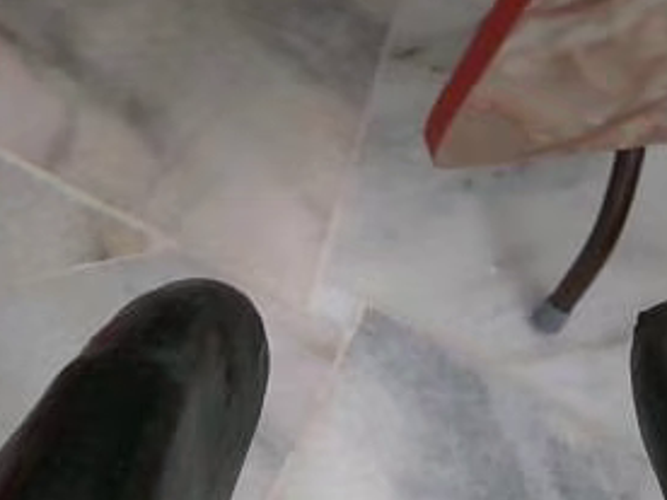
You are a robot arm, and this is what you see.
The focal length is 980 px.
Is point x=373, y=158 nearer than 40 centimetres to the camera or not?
No

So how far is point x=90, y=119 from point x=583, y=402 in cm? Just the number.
46.0

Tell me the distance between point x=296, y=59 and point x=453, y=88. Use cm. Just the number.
37.2

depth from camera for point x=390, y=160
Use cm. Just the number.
83.1

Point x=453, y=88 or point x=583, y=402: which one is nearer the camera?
point x=453, y=88

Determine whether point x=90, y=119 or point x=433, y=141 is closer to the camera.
point x=433, y=141

